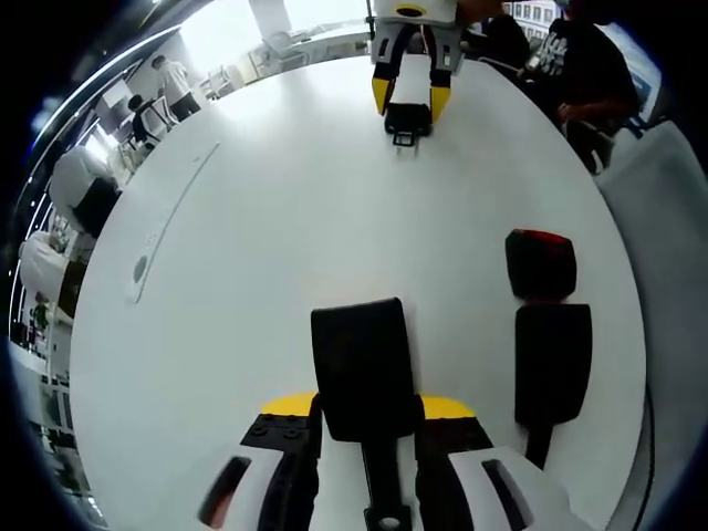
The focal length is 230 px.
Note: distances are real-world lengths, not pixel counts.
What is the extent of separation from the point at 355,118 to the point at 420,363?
0.270 meters

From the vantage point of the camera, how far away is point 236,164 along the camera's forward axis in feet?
0.772

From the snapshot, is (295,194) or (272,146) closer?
(295,194)

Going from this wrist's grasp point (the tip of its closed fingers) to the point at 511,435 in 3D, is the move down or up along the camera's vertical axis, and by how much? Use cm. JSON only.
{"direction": "down", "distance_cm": 3.6}

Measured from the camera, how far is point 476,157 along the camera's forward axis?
186 mm

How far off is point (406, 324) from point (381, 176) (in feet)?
0.416

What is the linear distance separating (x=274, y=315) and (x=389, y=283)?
0.081 meters

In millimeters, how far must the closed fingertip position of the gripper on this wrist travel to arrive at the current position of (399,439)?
37

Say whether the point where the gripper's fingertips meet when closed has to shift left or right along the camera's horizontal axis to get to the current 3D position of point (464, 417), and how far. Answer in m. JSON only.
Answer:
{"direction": "right", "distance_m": 0.036}

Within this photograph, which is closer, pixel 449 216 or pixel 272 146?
pixel 449 216

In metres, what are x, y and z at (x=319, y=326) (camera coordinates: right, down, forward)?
(-0.022, 0.021, 0.108)

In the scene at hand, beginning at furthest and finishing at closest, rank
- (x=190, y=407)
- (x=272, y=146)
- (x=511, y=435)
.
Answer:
(x=272, y=146)
(x=190, y=407)
(x=511, y=435)

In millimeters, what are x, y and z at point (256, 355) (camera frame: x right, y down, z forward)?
(-75, 50, 143)

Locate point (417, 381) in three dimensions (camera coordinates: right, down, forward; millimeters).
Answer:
(30, 57, 125)

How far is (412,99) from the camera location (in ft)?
0.801

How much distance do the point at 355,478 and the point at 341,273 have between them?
0.443ft

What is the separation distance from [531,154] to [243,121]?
43.2 centimetres

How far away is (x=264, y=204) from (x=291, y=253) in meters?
0.069

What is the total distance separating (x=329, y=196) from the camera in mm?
186

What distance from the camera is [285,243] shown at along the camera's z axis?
17.3 centimetres

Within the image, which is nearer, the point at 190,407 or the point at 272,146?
the point at 190,407

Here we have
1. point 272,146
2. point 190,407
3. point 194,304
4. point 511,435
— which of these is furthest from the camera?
point 272,146

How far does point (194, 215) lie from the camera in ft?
0.699

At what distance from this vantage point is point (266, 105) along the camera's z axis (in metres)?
0.308

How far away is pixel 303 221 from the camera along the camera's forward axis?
179 mm

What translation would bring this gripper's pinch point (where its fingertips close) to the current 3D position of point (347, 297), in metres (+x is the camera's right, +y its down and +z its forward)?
(-0.015, -0.049, 0.035)

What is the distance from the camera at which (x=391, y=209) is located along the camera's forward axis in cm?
17.2
